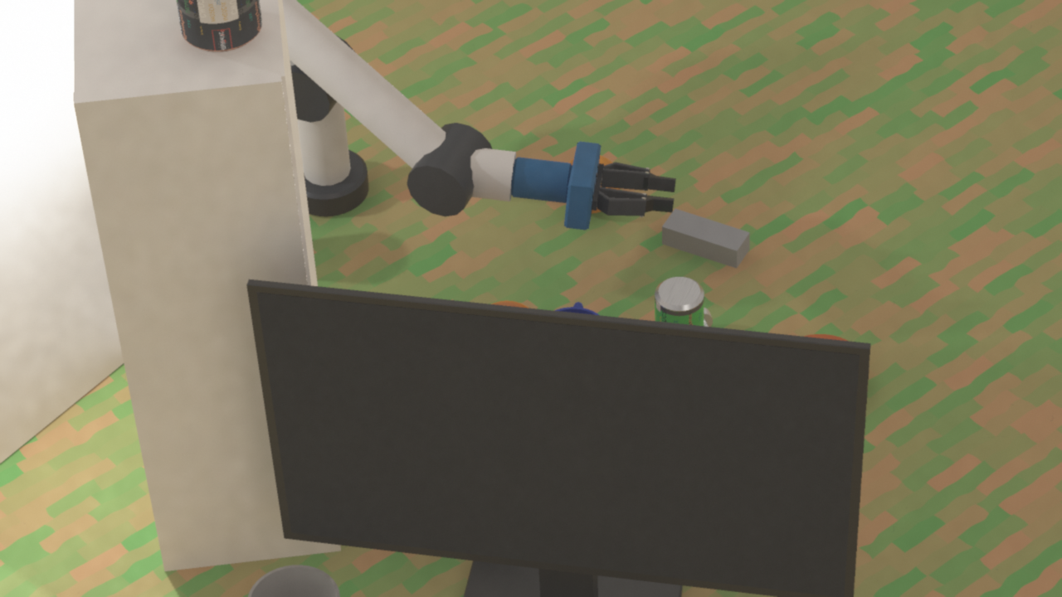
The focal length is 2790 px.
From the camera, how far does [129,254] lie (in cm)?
260.3

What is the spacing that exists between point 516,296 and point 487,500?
50.9 cm

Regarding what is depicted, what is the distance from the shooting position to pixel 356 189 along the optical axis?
3.289 metres

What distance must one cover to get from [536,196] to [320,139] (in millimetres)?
294

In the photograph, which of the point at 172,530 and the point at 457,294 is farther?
the point at 457,294

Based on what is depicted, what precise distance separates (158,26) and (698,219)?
88.3cm

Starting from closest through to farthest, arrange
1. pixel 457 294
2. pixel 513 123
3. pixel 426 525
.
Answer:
pixel 426 525 → pixel 457 294 → pixel 513 123

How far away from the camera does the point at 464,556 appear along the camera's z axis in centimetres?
279.0

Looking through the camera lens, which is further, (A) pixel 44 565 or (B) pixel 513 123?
(B) pixel 513 123

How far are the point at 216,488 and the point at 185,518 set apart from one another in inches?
2.12

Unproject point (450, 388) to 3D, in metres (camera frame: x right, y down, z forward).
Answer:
(-0.075, 0.085, 2.622)

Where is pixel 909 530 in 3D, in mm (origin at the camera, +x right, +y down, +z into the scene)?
(396, 242, 2915)

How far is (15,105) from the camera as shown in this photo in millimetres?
2799

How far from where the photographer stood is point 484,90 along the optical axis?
3.460m

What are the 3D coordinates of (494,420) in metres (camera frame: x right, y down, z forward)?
(-0.034, 0.116, 2.642)

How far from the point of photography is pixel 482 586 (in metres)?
2.868

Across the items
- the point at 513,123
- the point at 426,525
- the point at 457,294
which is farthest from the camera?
the point at 513,123

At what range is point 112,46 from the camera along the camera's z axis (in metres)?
2.530

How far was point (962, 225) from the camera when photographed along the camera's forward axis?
3251mm

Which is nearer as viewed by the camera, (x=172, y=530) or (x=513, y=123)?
(x=172, y=530)

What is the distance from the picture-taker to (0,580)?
2.912 meters

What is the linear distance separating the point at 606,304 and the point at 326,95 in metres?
0.396

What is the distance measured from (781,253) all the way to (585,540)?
616 mm
